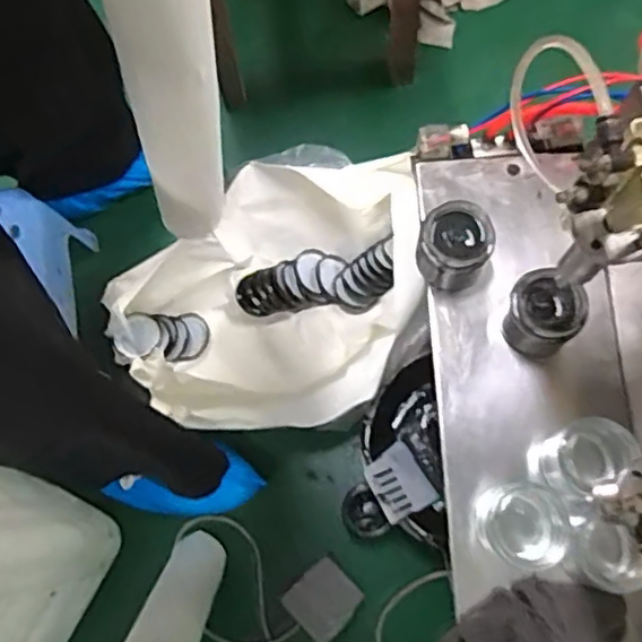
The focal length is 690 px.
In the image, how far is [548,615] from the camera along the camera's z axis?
538mm

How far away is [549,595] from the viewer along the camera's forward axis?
1.784ft

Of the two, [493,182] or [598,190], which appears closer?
[598,190]

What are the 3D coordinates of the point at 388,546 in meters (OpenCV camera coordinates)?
(0.089, 0.296, 0.909)

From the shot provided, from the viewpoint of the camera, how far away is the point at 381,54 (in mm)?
1091

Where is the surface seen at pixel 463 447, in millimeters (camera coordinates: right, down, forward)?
(130, 115, 627)

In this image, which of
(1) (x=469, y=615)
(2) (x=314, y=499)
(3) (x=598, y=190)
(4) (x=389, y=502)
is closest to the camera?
(3) (x=598, y=190)

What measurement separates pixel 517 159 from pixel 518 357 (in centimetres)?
20.3

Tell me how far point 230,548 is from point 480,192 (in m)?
0.551

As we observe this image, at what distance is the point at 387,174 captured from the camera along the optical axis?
0.876 m

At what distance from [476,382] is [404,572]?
0.373 m

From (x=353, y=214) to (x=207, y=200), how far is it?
0.364m

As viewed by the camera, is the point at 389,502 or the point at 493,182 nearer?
the point at 493,182

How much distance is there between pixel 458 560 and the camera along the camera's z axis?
23.23 inches

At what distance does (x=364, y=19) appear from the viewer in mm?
1098

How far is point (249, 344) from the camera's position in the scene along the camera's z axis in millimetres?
989

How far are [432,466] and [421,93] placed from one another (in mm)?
576

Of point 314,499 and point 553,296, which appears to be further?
point 314,499

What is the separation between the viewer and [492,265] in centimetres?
66.5

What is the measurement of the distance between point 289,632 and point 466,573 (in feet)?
1.207

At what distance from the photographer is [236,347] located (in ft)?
3.255

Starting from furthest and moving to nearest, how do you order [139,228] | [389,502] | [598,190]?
[139,228] > [389,502] > [598,190]

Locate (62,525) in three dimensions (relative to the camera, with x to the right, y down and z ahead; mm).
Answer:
(-292, 231, 797)
